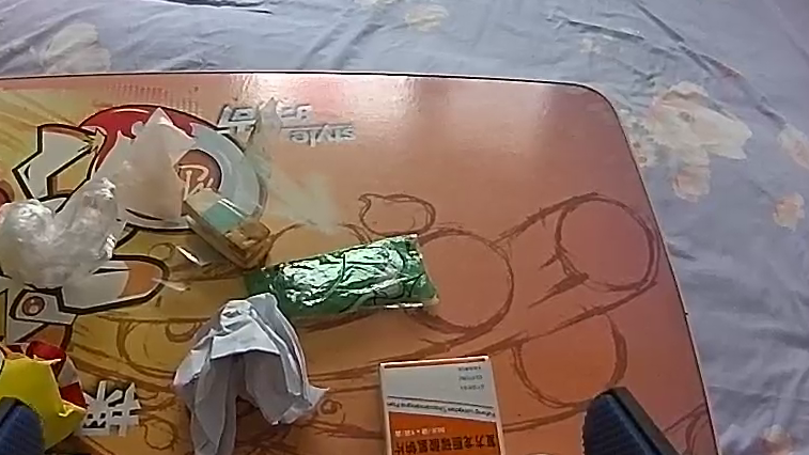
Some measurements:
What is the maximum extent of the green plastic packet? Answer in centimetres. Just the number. 8.7
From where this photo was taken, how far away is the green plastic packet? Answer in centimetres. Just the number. 32.1
